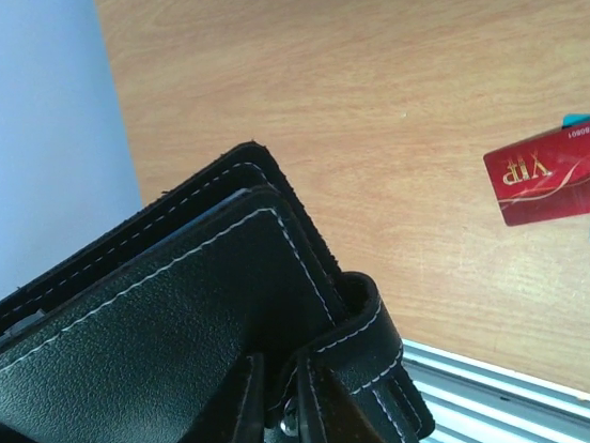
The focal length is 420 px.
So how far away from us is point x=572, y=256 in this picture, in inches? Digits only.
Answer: 10.9
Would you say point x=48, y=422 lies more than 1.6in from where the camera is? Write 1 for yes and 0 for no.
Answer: 1
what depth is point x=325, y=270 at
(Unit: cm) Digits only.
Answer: 8.4
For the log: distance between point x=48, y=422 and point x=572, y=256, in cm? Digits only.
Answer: 30.3
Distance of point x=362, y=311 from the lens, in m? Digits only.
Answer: 0.088
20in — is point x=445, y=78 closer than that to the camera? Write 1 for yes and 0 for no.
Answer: 1
